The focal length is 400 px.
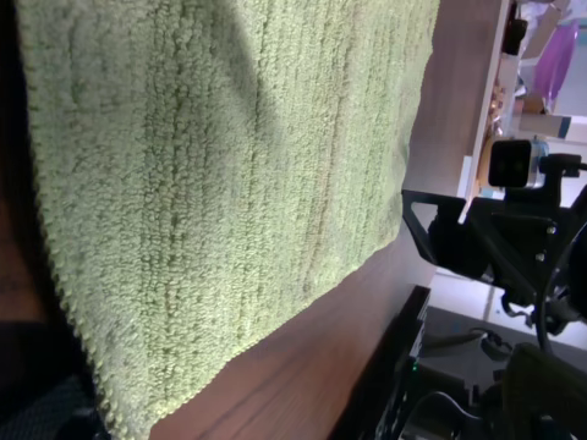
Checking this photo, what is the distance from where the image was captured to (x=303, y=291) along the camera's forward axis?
7.40 inches

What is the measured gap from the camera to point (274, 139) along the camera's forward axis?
141 mm

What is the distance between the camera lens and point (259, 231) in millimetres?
143

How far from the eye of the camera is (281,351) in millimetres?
190

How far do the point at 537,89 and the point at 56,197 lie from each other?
71.85 inches

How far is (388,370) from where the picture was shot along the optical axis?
0.387 metres

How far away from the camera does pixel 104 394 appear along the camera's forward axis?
0.296ft

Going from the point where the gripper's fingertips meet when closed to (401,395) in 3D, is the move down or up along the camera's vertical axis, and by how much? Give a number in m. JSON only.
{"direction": "down", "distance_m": 0.139}

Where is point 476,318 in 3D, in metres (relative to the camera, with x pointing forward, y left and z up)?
(3.206, -1.511, -0.812)

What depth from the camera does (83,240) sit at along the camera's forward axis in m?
0.085

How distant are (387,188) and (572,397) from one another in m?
0.215

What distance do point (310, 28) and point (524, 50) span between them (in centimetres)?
123.3

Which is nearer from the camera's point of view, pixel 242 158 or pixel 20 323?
pixel 20 323

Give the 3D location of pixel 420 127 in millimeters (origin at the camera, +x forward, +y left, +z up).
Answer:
(356, -115, 84)

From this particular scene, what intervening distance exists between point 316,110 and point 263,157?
0.038 m

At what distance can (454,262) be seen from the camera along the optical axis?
1.125 feet

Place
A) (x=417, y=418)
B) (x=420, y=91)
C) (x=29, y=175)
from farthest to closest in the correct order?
(x=417, y=418)
(x=420, y=91)
(x=29, y=175)

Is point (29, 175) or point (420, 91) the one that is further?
point (420, 91)

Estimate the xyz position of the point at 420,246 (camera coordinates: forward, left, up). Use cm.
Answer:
(35.4, -11.4, -2.4)

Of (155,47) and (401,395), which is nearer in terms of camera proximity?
(155,47)

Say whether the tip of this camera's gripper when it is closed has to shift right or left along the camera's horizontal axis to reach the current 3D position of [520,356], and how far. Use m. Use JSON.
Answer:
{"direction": "right", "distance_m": 0.048}

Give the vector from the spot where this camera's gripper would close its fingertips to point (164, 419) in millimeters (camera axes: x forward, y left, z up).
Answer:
(26, 42, -27)

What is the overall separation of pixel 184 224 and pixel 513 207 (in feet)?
0.831

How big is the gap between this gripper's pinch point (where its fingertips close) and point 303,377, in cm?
14.1

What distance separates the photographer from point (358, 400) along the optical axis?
1.167ft

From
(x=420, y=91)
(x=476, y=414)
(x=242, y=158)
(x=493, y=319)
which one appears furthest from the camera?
(x=493, y=319)

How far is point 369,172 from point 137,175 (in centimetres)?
16.8
